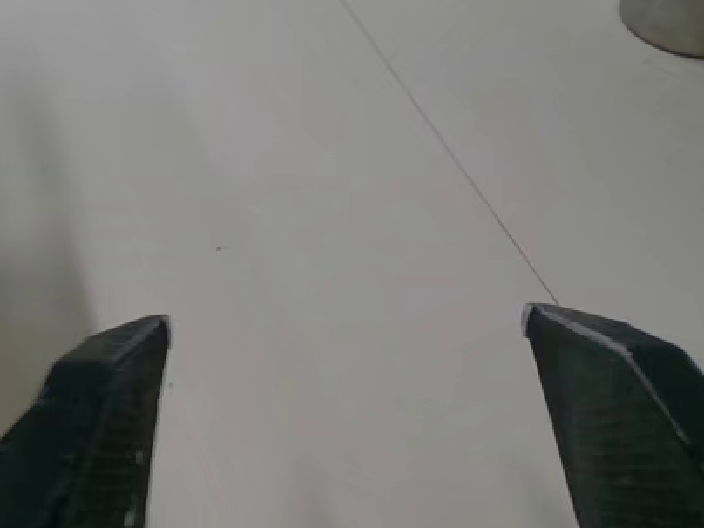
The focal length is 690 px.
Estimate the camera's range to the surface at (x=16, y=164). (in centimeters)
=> 27.7 cm
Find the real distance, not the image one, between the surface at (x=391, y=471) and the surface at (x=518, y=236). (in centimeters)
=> 11.2 cm
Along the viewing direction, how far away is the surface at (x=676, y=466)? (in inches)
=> 2.7 in
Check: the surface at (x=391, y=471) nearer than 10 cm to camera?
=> No
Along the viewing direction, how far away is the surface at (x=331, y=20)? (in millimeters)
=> 357 mm
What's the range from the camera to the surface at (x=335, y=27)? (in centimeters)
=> 35.4 cm
